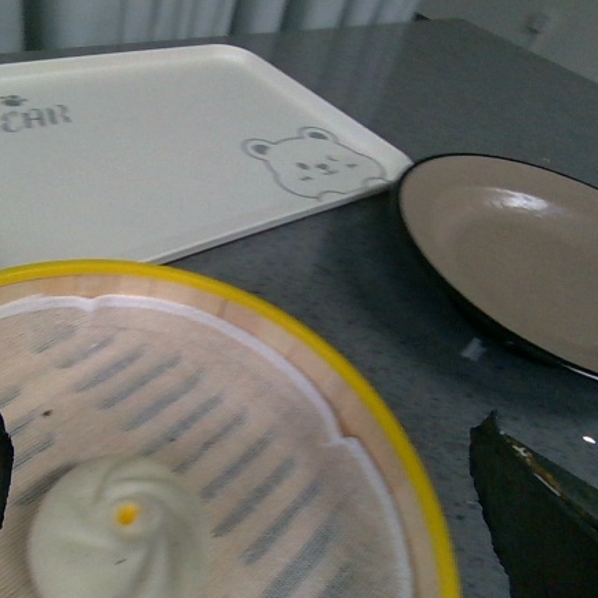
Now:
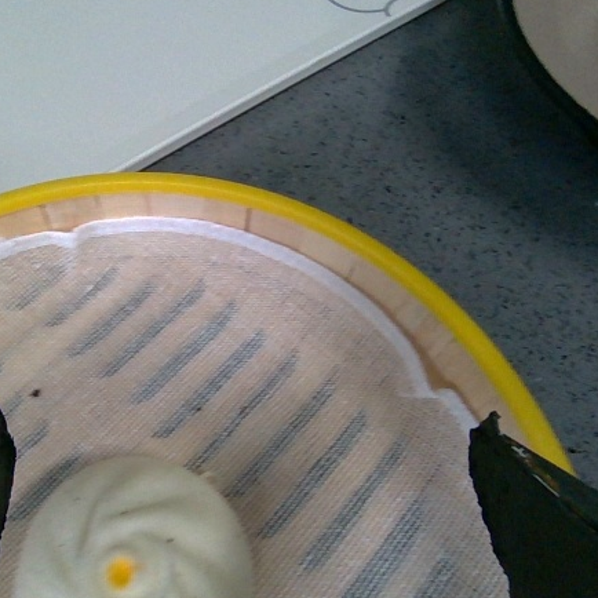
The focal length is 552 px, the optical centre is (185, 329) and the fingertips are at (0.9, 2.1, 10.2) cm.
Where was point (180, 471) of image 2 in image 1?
[164, 467]
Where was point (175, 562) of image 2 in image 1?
[165, 515]
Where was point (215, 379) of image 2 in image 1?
[186, 420]
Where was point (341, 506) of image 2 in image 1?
[273, 518]
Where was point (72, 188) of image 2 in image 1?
[102, 266]
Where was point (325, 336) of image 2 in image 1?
[268, 400]
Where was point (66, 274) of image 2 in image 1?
[77, 333]
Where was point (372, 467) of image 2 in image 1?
[297, 494]
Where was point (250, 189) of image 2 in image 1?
[227, 286]
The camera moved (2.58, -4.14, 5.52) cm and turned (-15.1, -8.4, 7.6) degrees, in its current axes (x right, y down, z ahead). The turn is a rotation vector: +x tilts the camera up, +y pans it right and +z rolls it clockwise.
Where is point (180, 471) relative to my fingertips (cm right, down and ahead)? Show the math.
In image 1: (164, 467)
Lens distortion: small
Without the rotation = (164, 467) rotated by (15.1, 8.4, -7.6) degrees = (253, 316)
Parallax in y = 316 - 471 = -155 px
Pixels from centre = 316 - 329 = -13 px
Depth = (focal length * move down - pixels from centre * move ahead) / parallax = (552 * (-4.14) - (-13) * 5.52) / (-155) = (-2285.28 - (-71.76)) / (-155) = -2213.52 / (-155) = 14.3 cm
Right of the camera = (x - centre x) * depth / focal length = (180 - 185) * 14.3 / 552 = -0.1 cm
Down from the camera = (y - centre y) * depth / focal length = (471 - 329) * 14.3 / 552 = 3.7 cm
From the fingertips = (right, down, depth) - fingertips = (-0.1, 3.7, 14.3) - (0.9, 2.1, 10.2) = (-1.0, 1.6, 4.1) cm
Would the fingertips close on that exact spot? no
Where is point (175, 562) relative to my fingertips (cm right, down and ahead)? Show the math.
In image 1: (165, 515)
Lens distortion: small
Without the rotation = (165, 515) rotated by (15.1, 8.4, -7.6) degrees = (260, 360)
Parallax in y = 360 - 562 = -202 px
Pixels from centre = 360 - 329 = 31 px
Depth = (focal length * move down - pixels from centre * move ahead) / parallax = (552 * (-4.14) - 31 * 5.52) / (-202) = (-2285.28 - 171.12) / (-202) = -2456.4 / (-202) = 12.2 cm
Right of the camera = (x - centre x) * depth / focal length = (175 - 185) * 12.2 / 552 = -0.2 cm
Down from the camera = (y - centre y) * depth / focal length = (562 - 329) * 12.2 / 552 = 5.1 cm
From the fingertips = (right, down, depth) - fingertips = (-0.2, 5.1, 12.2) - (0.9, 2.1, 10.2) = (-1.1, 3.0, 2.0) cm
Would the fingertips close on that exact spot? no
